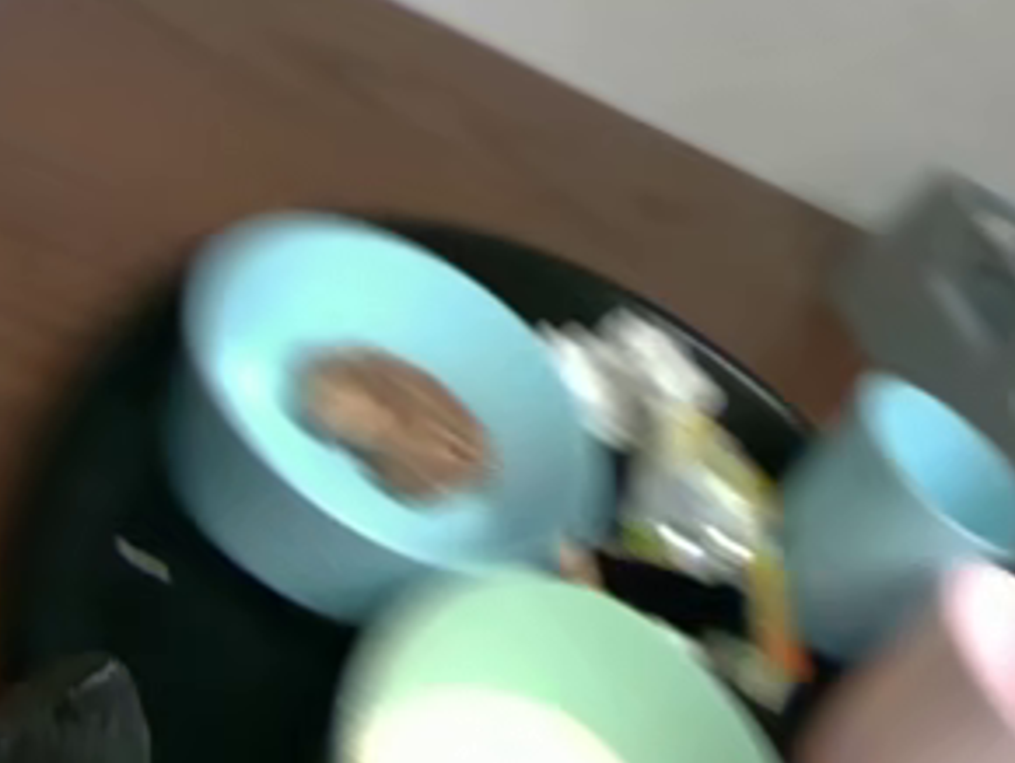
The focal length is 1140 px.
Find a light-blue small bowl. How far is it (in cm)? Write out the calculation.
Pixel: (309, 285)
Edges: (170, 458), (544, 353)
Size in pixels = √((544 - 170)² + (458 - 353)²) = 388 px
True size ≈ 11.7 cm
Depth = focal length · true size / size in pixels = 1140 · 11.7 / 388 = 34.4 cm
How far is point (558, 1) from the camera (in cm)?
64.9
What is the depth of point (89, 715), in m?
0.087
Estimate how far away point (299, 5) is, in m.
0.544
